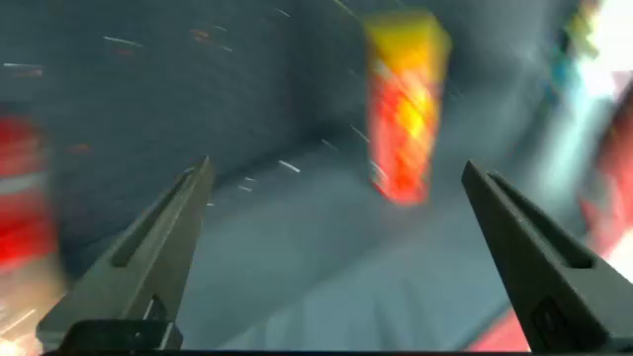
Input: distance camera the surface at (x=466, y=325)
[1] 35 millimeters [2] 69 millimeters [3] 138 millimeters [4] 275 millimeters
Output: 4
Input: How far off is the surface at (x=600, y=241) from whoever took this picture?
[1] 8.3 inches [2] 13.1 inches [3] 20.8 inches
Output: 2
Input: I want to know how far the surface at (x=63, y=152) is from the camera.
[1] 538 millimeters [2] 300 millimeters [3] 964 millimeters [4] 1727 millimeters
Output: 2
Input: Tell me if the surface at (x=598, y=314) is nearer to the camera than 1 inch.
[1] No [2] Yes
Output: 1
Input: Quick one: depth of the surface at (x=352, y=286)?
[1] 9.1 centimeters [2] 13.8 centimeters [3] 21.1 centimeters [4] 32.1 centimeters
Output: 4
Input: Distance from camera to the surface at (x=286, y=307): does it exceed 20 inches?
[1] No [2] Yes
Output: 1
